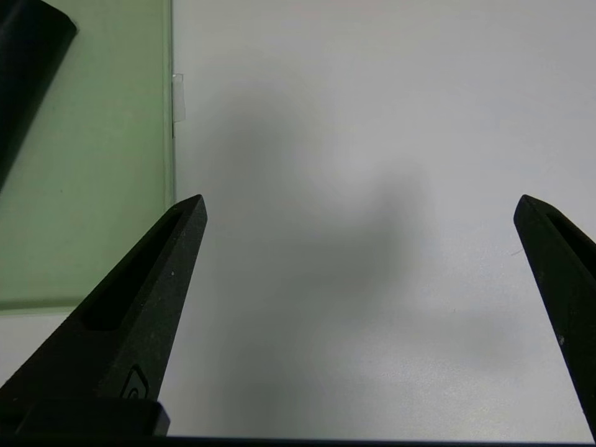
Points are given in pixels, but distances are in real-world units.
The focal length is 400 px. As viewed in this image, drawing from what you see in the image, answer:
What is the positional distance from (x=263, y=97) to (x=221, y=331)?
14.1 cm

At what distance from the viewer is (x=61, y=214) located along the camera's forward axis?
0.254 m

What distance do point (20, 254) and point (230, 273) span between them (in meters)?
0.132

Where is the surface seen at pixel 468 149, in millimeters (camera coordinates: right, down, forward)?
(98, -42, 226)

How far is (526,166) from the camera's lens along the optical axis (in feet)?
0.722

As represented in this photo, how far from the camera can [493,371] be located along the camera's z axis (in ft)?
0.684

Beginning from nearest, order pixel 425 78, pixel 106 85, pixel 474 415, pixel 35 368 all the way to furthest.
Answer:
pixel 35 368, pixel 474 415, pixel 425 78, pixel 106 85

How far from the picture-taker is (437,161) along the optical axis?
0.747ft

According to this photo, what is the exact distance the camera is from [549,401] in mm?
202

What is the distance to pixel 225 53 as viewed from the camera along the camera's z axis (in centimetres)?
25.6

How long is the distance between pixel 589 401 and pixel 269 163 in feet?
0.644

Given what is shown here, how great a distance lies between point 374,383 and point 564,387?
0.330 feet

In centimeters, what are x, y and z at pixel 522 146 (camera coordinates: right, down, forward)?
(12.8, -4.4, 22.2)

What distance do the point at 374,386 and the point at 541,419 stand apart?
0.290ft

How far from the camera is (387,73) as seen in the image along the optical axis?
0.785 feet

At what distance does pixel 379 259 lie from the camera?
0.225m

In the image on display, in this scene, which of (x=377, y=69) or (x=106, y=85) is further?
(x=106, y=85)

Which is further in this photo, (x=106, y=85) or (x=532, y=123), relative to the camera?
(x=106, y=85)

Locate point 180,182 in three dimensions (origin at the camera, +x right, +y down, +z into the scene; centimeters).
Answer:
(-7.1, -2.5, 24.8)

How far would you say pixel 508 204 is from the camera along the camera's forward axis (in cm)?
21.9

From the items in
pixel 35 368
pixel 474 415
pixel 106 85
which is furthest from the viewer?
pixel 106 85

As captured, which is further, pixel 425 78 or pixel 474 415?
pixel 425 78

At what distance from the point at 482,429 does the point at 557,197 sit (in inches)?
5.25
